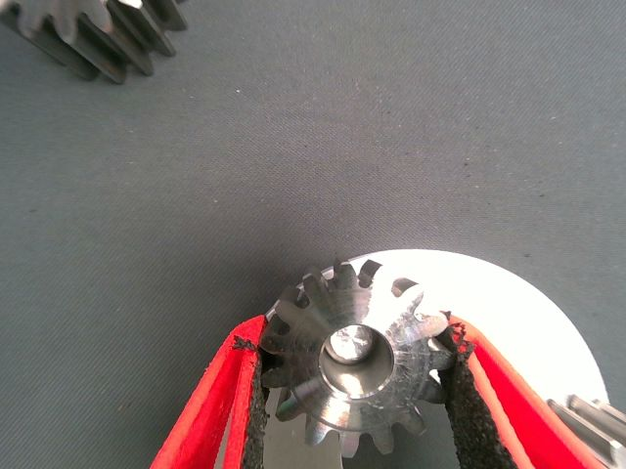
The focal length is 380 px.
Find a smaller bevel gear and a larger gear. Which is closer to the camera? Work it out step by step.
Smaller bevel gear: at (94, 36), depth ≈ 10.3 cm
Larger gear: at (353, 346), depth ≈ 8.2 cm
Compare the depths: 8.2 < 10.3
Closer to the camera: larger gear
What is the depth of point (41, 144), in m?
0.123
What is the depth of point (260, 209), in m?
0.126
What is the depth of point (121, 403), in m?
0.125
